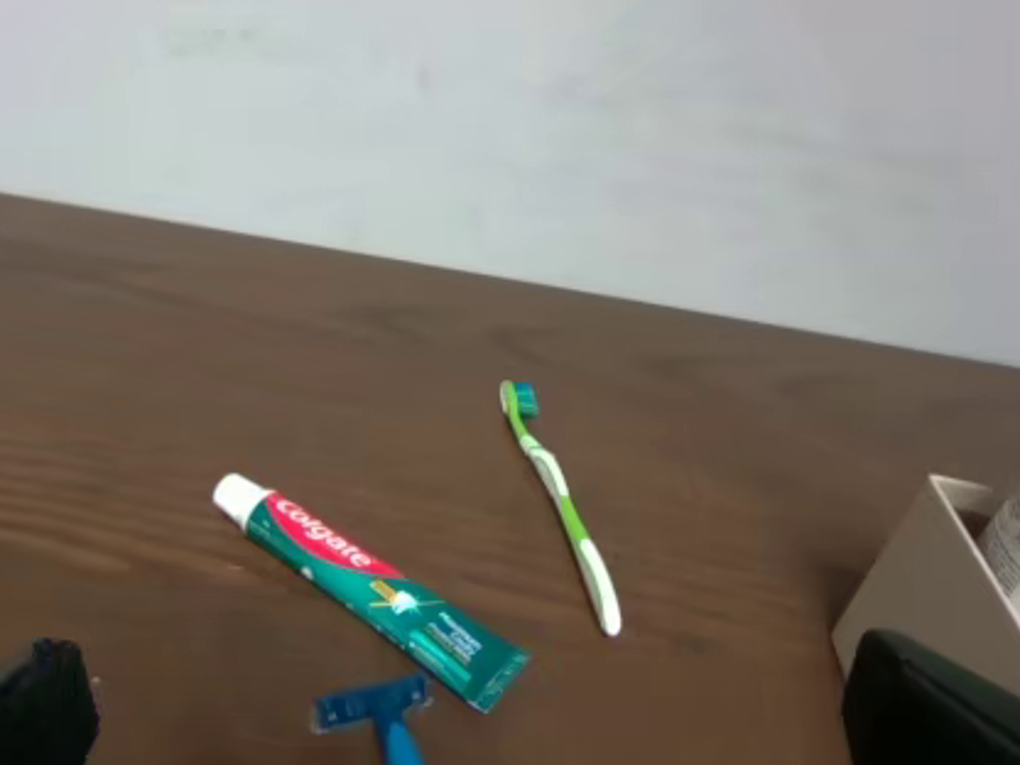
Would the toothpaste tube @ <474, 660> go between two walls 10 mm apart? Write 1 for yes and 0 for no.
0
